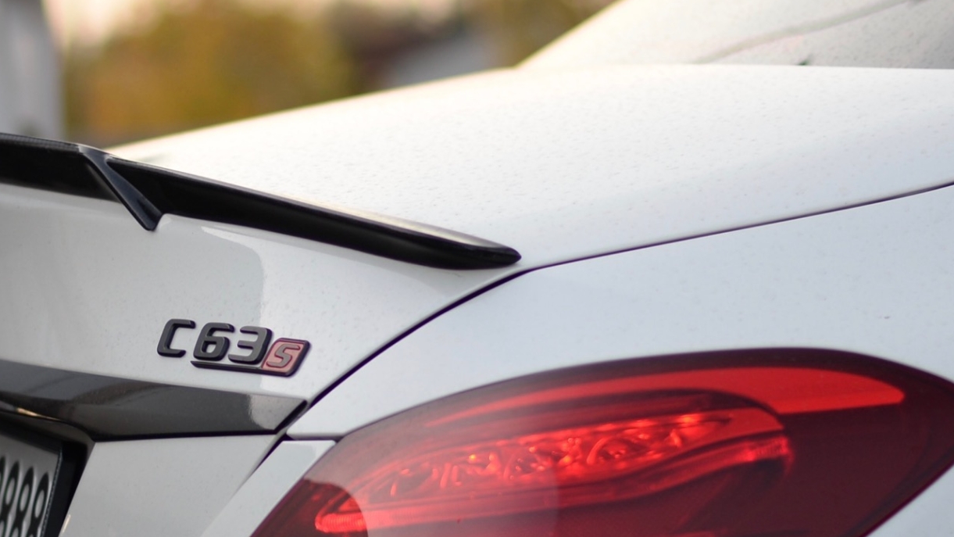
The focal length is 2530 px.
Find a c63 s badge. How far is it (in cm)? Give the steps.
Position in the image: (232, 348)
Endpoints: (157, 338), (305, 358)
Size in pixels = sqrt((305 - 157)**2 + (358 - 338)**2) = 149 px
Actual size ~ 8.7 cm
Distance from the camera = focal length * actual size / size in pixels = 2530 * 8.7 / 149 = 147.7 cm
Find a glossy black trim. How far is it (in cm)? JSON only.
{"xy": [184, 197], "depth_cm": 151.3}
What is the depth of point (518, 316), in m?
1.42
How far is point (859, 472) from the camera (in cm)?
138.8
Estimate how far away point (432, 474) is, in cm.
140.9
